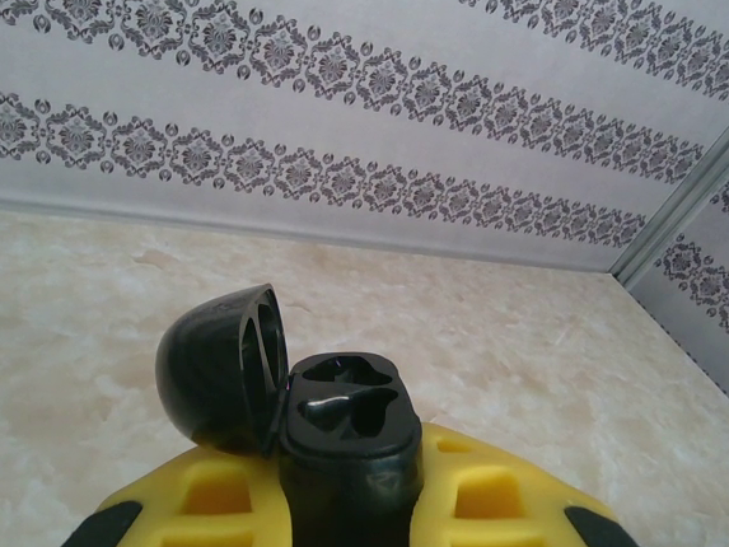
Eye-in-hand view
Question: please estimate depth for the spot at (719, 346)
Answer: The camera is 780 millimeters from the spot at (719, 346).

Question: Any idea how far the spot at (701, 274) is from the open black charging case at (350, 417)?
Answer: About 910 millimeters.

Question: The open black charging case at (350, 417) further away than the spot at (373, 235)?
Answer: No.

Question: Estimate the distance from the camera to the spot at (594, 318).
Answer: Estimated at 736 millimeters.

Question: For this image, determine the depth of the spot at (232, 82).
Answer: 507 millimeters.

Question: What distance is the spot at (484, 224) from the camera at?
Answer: About 753 millimeters from the camera.

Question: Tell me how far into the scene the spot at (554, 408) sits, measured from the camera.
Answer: 552 millimeters or so.

